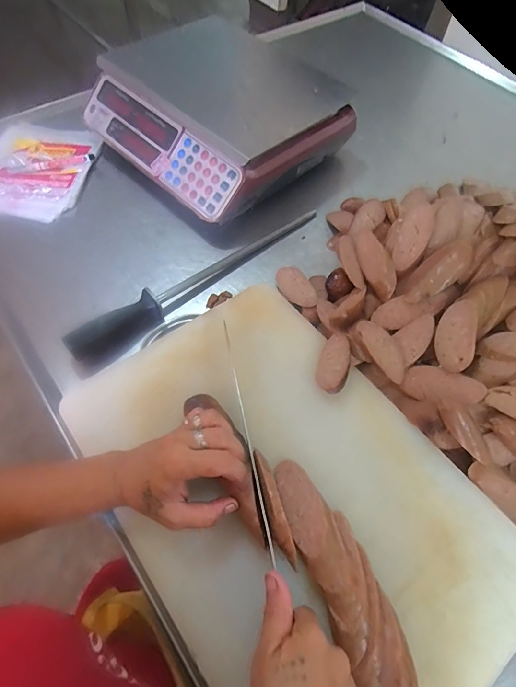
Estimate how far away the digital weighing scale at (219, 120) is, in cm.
63.6
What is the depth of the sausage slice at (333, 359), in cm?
42.9
